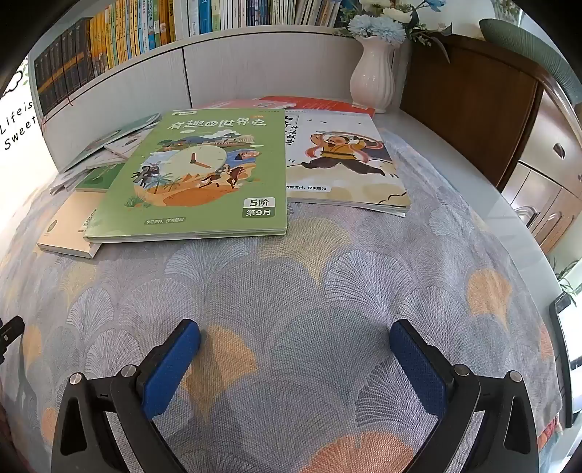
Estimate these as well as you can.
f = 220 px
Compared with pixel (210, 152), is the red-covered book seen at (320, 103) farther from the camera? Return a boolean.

true

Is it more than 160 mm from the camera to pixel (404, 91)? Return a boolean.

true

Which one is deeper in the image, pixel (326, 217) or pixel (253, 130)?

pixel (253, 130)

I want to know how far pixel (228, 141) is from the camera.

roughly 198 mm

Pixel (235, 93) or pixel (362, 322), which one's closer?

pixel (362, 322)

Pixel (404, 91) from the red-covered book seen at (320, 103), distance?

roughly 248 mm

